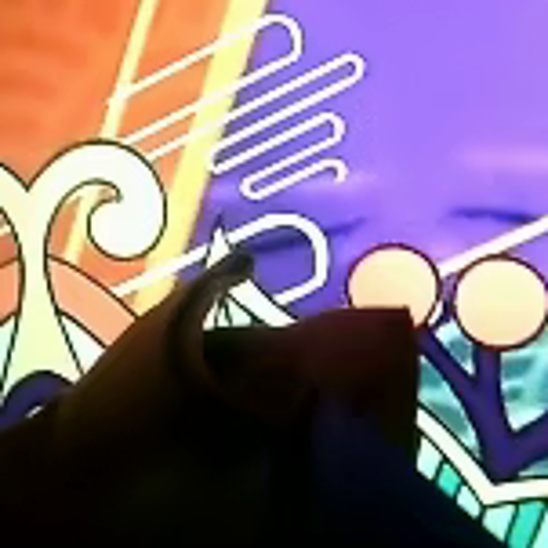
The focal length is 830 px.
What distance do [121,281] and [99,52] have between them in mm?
82

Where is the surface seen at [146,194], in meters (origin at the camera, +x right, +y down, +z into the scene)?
(-0.046, -0.029, 0.300)

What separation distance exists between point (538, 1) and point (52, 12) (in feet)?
0.55

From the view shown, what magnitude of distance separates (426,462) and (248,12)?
0.547ft

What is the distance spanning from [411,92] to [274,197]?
5.8 cm

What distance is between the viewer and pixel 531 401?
0.913 ft

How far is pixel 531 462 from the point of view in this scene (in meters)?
0.28

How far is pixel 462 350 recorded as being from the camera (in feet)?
0.93

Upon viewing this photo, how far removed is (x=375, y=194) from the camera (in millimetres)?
285

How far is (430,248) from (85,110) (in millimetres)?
133

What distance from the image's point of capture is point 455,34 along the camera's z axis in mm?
278

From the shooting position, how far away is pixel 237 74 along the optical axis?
0.957 ft

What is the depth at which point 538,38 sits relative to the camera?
0.896 ft

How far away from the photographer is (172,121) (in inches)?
11.69

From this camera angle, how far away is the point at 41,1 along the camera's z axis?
30.3 centimetres

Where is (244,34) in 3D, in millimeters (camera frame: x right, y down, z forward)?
(-10, -83, 291)

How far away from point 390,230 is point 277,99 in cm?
6.0

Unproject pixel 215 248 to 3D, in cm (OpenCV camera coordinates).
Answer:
(-2.1, -0.9, 29.6)
